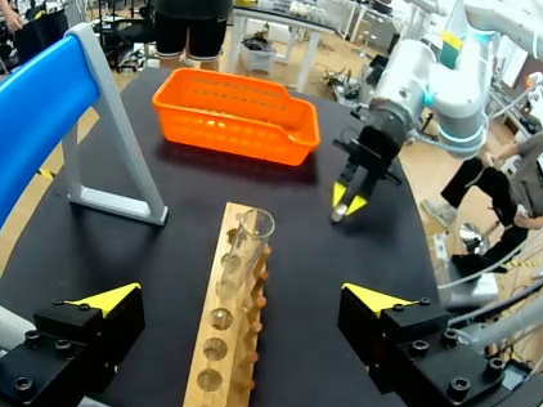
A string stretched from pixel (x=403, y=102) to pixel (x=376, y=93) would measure 5.6 centimetres.
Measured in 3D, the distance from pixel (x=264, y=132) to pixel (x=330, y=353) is 34.8 centimetres.
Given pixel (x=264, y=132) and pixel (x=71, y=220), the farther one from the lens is pixel (x=264, y=132).
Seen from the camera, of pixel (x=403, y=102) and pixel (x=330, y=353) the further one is pixel (x=403, y=102).
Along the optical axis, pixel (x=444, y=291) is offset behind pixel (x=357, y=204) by 53.9 centimetres.
